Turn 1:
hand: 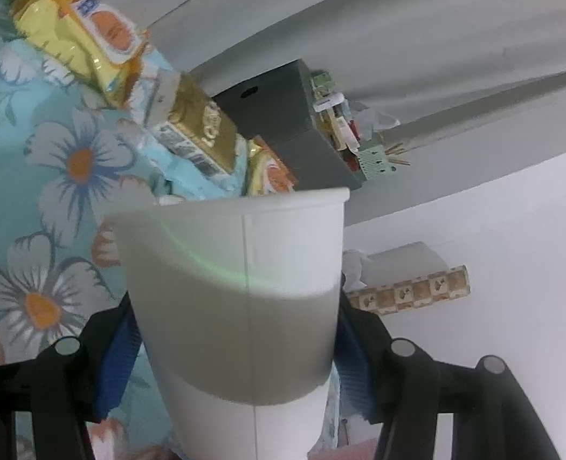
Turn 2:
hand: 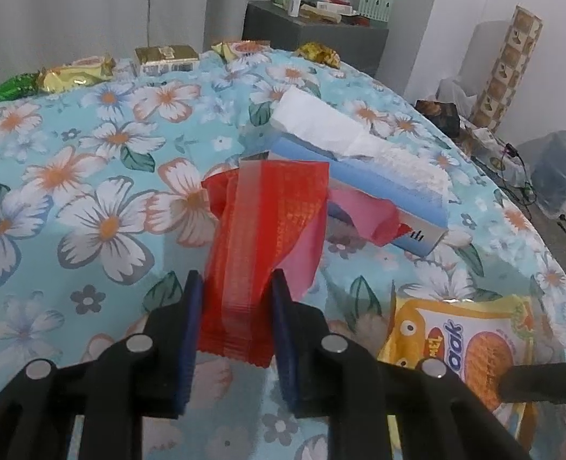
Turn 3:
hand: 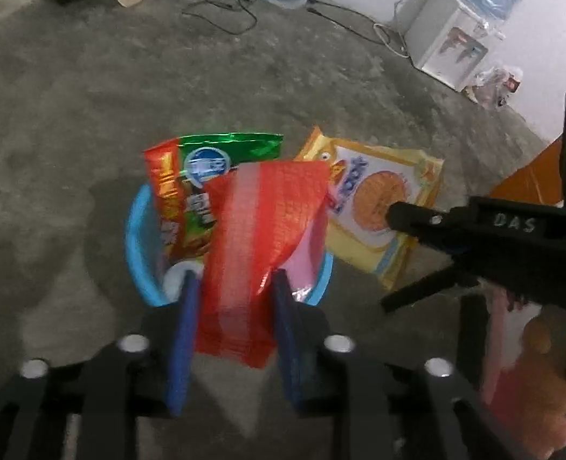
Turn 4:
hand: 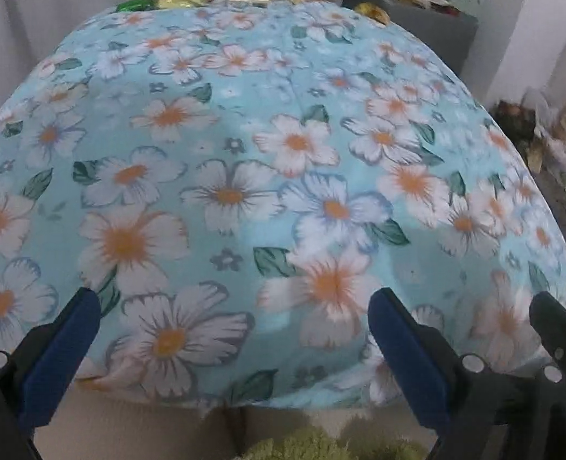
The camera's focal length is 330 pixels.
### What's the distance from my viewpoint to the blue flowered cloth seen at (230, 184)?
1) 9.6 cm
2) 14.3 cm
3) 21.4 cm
3

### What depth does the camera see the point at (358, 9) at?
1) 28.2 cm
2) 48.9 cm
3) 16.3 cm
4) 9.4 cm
2

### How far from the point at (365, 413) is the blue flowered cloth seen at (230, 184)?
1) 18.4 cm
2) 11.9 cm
1

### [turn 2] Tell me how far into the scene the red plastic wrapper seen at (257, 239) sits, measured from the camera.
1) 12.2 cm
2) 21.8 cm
1

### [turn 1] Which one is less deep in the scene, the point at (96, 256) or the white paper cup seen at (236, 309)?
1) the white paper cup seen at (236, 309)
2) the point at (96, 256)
1

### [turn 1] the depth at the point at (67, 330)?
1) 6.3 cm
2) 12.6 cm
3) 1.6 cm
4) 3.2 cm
2

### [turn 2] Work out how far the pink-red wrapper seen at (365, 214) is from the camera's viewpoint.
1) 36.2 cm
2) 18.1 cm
2

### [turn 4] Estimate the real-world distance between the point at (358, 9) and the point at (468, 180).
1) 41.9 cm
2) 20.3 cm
1

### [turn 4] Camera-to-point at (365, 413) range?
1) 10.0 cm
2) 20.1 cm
2

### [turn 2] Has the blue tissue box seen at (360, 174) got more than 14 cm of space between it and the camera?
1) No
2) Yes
2

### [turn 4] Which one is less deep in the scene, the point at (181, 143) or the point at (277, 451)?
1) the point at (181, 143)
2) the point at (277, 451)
2

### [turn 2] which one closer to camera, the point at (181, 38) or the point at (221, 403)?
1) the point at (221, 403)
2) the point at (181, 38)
1

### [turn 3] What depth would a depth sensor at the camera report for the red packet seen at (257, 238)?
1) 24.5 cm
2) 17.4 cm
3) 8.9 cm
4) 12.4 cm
4

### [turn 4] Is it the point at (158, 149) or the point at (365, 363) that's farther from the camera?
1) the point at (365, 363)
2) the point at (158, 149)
2

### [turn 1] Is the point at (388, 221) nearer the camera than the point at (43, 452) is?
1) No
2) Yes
1

